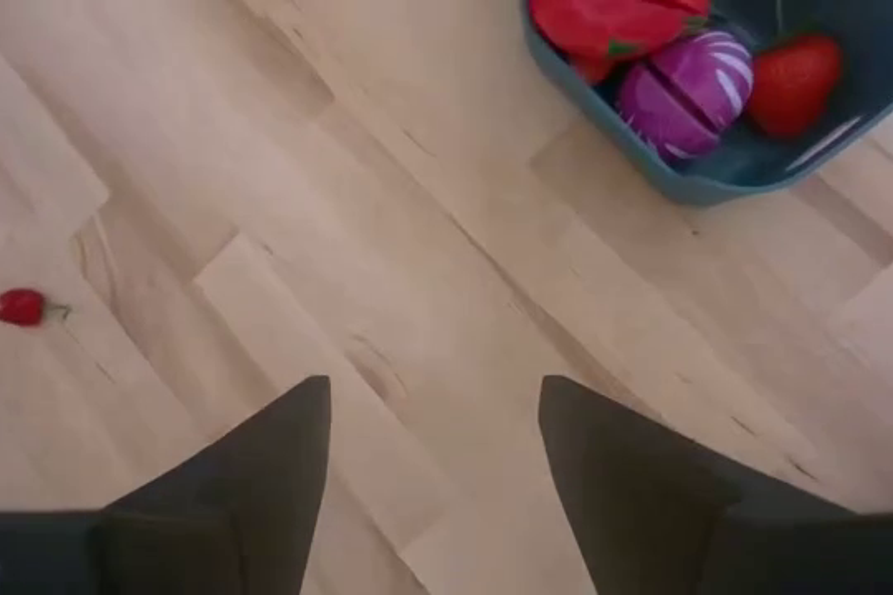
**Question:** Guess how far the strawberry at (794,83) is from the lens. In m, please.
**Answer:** 0.225m

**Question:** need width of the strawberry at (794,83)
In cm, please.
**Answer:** 3.3cm

